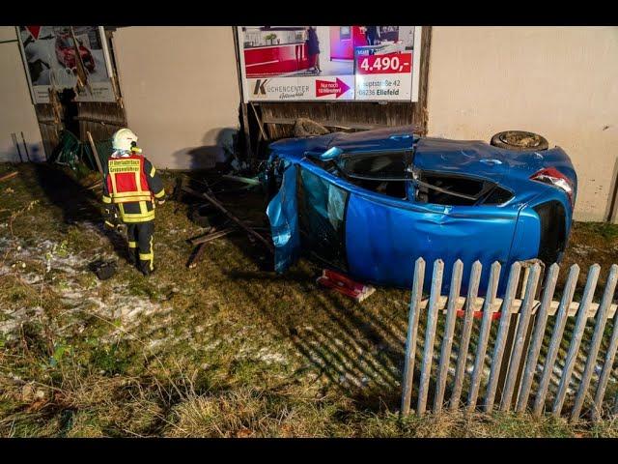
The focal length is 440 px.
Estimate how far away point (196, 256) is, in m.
5.53
